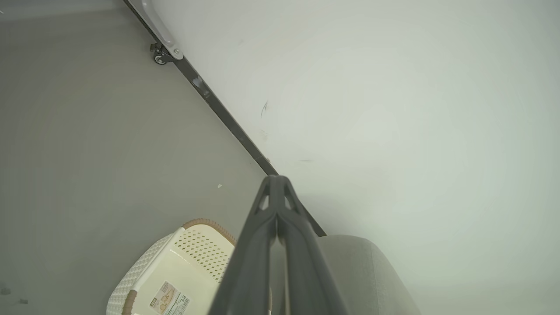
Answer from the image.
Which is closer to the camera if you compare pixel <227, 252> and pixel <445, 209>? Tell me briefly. Pixel <227, 252>, it seems.
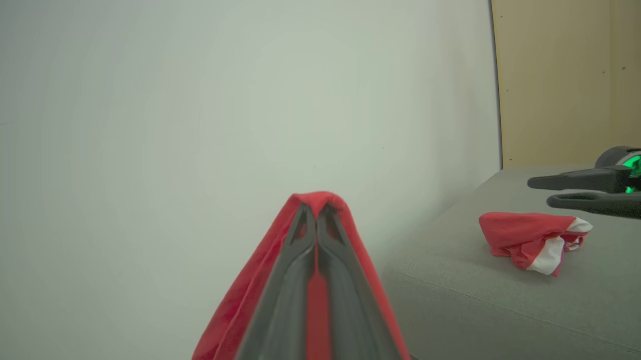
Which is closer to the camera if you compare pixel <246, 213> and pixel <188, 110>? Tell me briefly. Pixel <188, 110>, it seems.
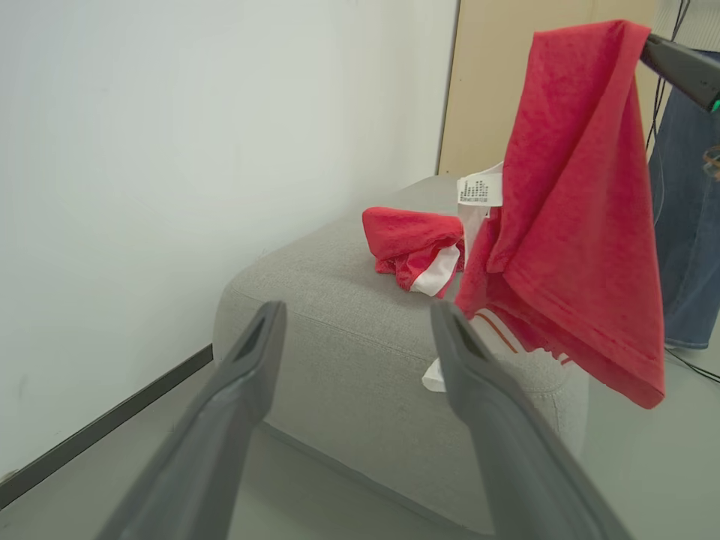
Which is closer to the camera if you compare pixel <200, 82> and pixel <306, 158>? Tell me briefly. Pixel <200, 82>, it seems.
